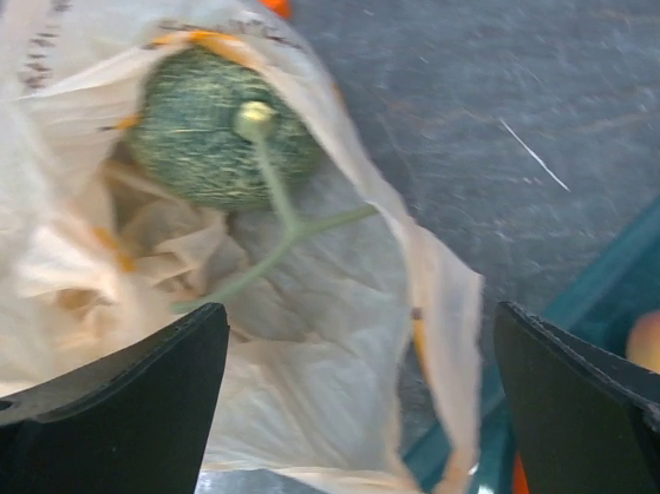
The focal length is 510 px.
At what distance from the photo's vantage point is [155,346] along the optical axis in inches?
4.31

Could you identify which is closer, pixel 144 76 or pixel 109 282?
pixel 109 282

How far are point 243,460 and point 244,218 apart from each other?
0.165 m

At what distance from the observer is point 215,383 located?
137mm

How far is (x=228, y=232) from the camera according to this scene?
1.144 feet

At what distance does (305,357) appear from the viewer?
11.24 inches

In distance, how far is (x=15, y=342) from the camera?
0.779ft

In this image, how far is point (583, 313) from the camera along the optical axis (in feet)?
0.771

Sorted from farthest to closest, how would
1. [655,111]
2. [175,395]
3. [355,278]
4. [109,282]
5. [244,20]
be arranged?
[655,111] > [355,278] > [244,20] > [109,282] > [175,395]

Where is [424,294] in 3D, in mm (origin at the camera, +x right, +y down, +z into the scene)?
(44, 22, 231)

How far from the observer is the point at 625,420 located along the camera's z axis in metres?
0.071

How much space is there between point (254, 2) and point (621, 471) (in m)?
0.268

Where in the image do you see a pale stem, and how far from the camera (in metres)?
[272, 179], 0.280 metres

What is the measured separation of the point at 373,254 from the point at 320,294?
44 millimetres

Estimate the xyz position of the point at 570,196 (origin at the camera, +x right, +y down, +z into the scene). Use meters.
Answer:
(0.165, -0.035, 0.337)

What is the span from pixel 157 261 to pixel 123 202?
53 mm

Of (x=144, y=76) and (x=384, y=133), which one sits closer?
(x=144, y=76)

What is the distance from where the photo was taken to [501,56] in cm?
37.7
